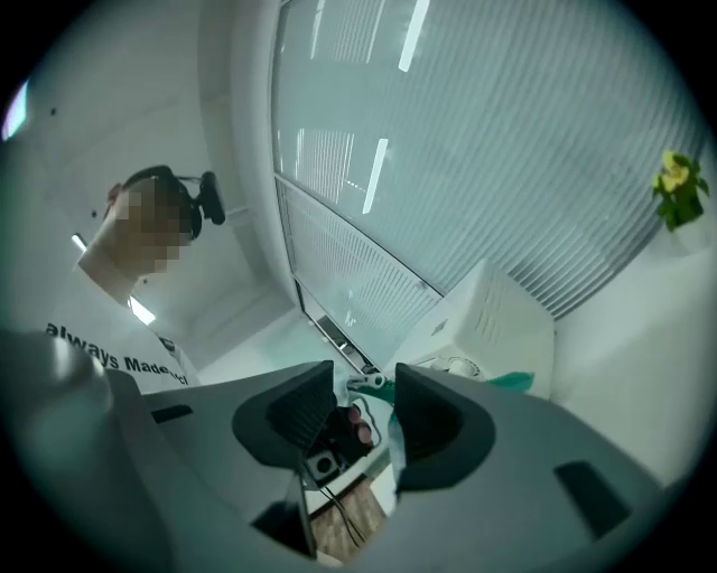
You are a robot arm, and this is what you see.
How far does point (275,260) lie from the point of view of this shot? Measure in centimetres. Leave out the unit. 207
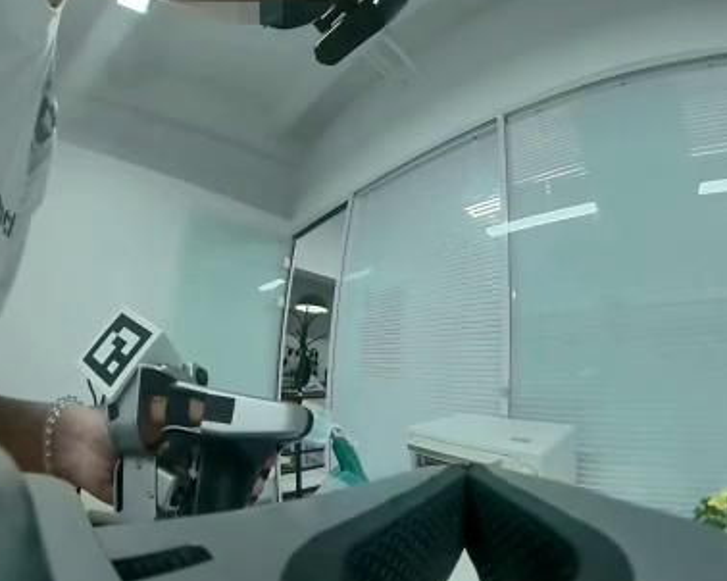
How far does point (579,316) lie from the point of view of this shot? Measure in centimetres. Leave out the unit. 71
